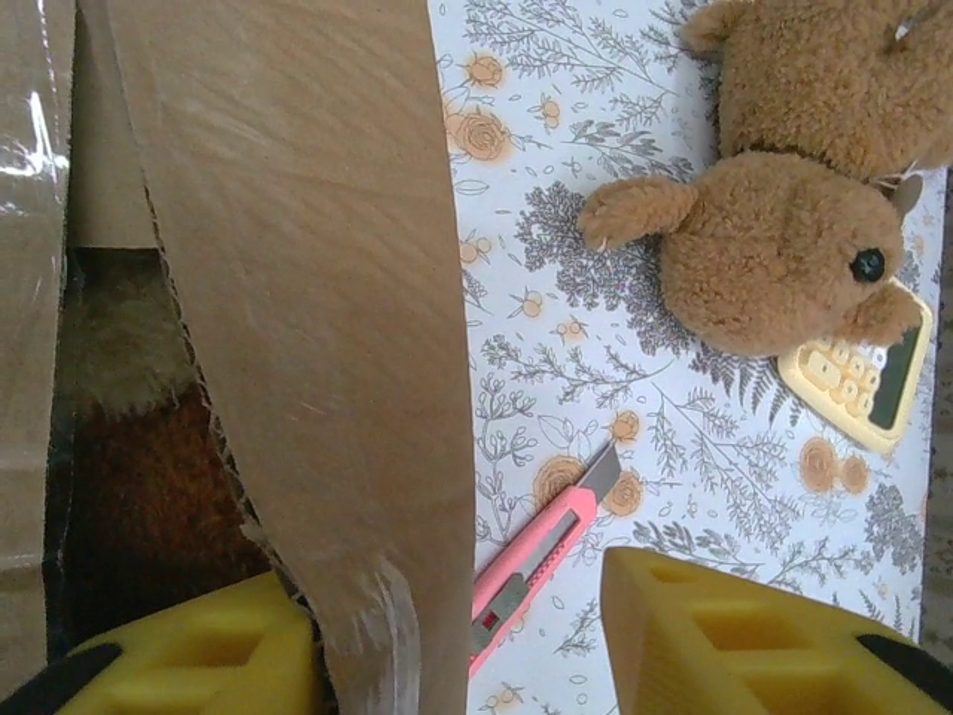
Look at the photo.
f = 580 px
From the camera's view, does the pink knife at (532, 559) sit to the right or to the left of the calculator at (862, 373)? left
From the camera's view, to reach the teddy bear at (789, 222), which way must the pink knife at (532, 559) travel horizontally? right
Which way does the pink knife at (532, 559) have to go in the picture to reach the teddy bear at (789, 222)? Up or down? up
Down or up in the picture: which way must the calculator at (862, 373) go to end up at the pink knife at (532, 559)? down
